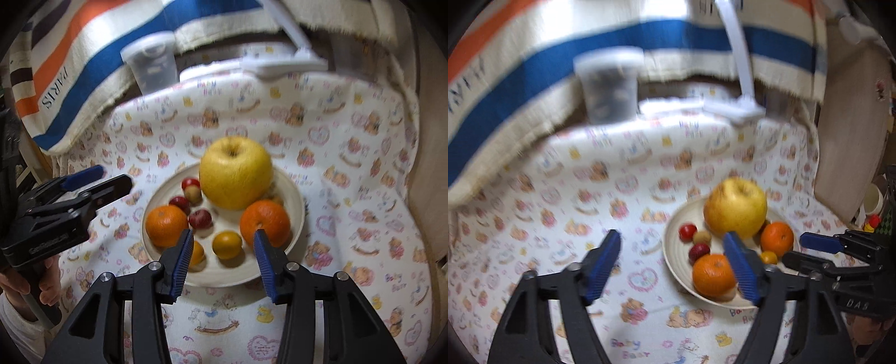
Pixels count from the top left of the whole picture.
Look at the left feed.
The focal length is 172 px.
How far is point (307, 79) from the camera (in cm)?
18.0
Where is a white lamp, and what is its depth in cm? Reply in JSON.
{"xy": [282, 61], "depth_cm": 17.1}
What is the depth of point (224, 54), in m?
0.268
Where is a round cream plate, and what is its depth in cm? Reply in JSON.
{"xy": [297, 224], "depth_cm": 16.4}
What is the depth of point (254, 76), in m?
0.198
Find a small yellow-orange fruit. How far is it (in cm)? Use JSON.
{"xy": [226, 244], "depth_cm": 15.1}
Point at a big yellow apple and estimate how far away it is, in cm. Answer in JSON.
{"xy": [235, 172], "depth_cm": 16.8}
